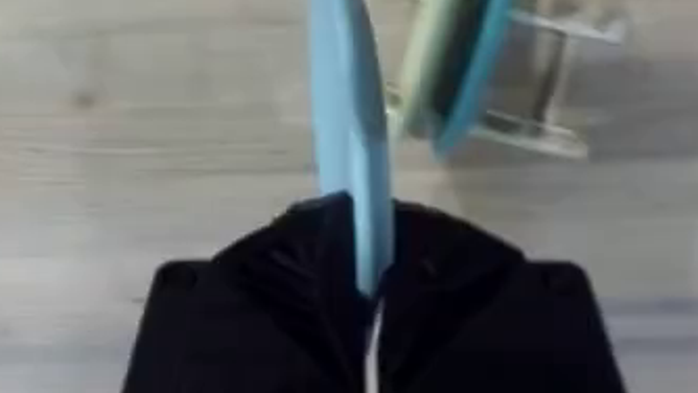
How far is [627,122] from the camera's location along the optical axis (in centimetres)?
42.2

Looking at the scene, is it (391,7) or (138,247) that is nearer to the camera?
(391,7)

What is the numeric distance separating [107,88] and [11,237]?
11.4cm

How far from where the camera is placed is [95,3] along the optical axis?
47.4 cm

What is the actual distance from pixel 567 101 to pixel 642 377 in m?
0.160

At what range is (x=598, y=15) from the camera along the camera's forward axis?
0.421 meters

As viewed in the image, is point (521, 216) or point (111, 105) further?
point (111, 105)

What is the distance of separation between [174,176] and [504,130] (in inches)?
7.91

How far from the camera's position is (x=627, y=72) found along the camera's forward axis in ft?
1.380

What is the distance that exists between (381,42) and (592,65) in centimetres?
12.0

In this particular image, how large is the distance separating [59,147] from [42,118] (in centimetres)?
2.2

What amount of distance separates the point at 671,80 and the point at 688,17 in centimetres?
3.5

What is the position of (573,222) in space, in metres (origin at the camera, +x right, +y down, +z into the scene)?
(0.127, 0.015, 0.431)

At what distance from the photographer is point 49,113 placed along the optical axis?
0.484 m

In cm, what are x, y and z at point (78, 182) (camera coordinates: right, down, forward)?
(-16.9, -0.9, 48.3)

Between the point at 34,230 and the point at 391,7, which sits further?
the point at 34,230

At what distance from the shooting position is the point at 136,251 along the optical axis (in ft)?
1.570

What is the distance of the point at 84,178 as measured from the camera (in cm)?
48.2

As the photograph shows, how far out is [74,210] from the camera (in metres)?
0.484

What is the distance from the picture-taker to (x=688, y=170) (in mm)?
418

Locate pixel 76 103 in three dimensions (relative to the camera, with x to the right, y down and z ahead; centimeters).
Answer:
(-17.1, -5.9, 48.0)
